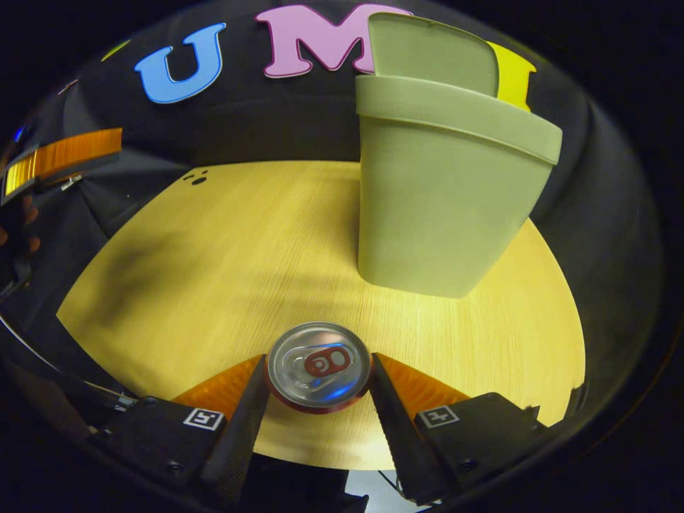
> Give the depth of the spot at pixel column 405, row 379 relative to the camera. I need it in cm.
Depth: 10.7 centimeters.
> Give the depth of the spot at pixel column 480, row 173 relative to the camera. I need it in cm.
Depth: 15.3 centimeters.
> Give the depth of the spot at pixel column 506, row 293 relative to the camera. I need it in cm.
Depth: 29.0 centimeters.
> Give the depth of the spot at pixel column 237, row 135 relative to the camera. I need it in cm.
Depth: 53.7 centimeters.
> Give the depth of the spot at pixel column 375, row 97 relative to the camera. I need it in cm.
Depth: 13.4 centimeters.
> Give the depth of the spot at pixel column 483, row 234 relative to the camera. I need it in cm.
Depth: 19.9 centimeters.
